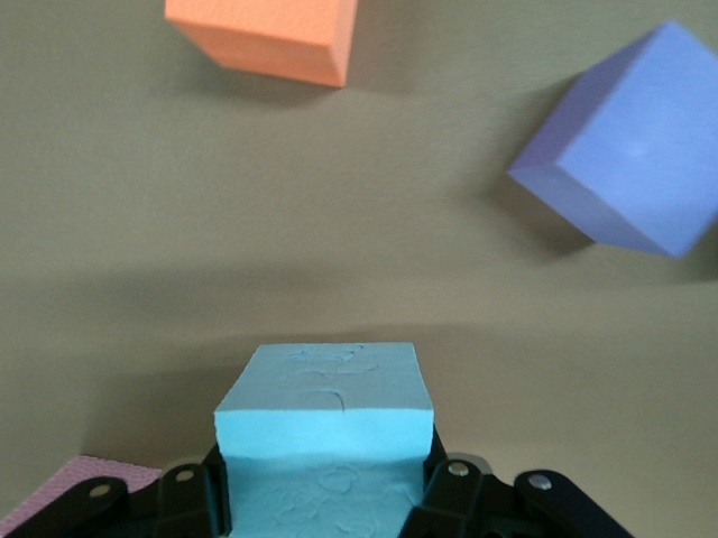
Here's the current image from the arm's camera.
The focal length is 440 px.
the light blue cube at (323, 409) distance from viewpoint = 0.116 m
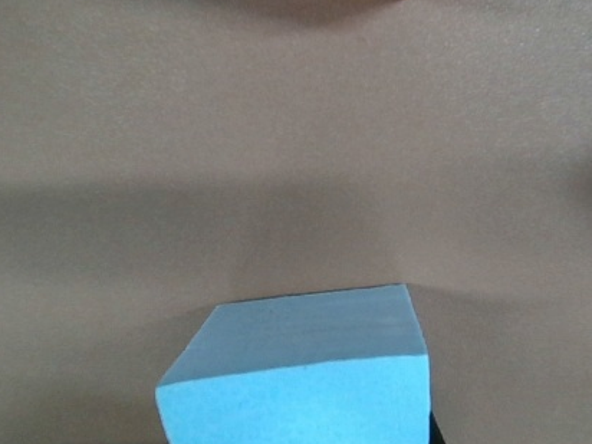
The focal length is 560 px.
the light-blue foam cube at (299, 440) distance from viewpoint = 0.120 m
